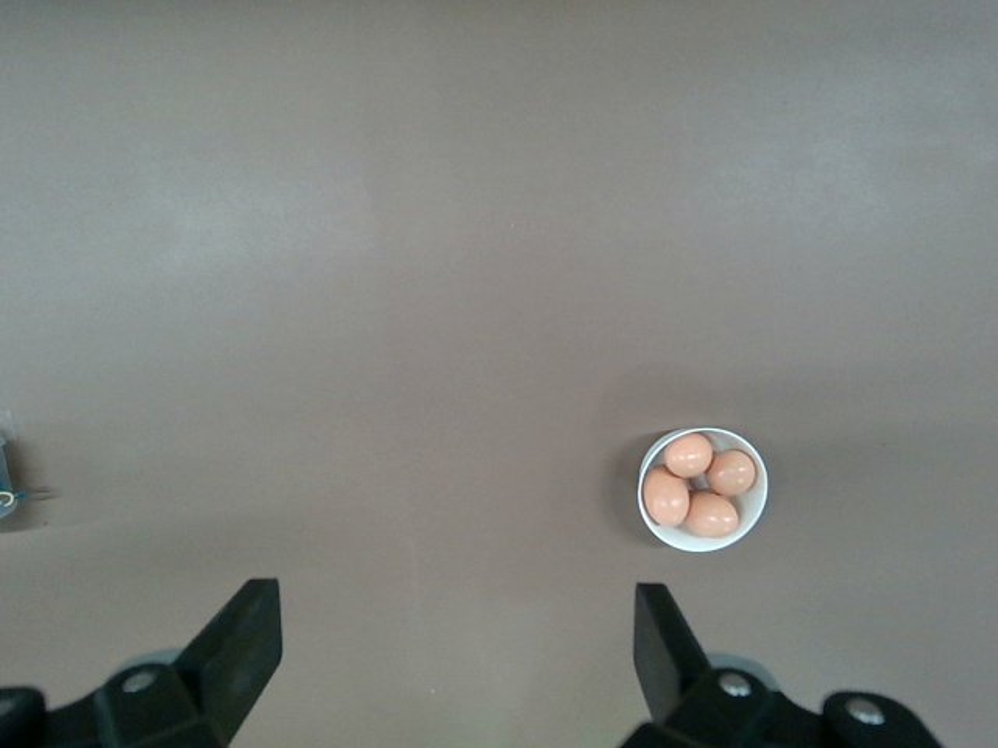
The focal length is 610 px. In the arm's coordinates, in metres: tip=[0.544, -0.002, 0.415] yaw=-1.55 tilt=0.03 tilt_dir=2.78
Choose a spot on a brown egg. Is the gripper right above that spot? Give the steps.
Brown egg: pixel (663, 491)
Spot straight below the gripper: (491, 378)
Error right in the image: about 0.155 m
Error up in the image: about -0.100 m
Image right, in the arm's axes = (cos(yaw), sin(yaw)) = (cos(-1.55), sin(-1.55)) = (0.021, -1.000)
Image up, in the arm's axes = (-sin(yaw), cos(yaw)) = (1.000, 0.021)
Move = error right * image right + error up * image up = 0.155 * (0.021, -1.000) + (-0.100) * (1.000, 0.021) = (-0.097, -0.157) m
New position = tip + move = (0.544, -0.002) + (-0.097, -0.157) = (0.447, -0.159) m
Length of the move = sqrt((-0.097)^2 + (-0.157)^2) = 0.185 m
Lined up (within 0.02 m)? 0.185 >= 0.02, so no
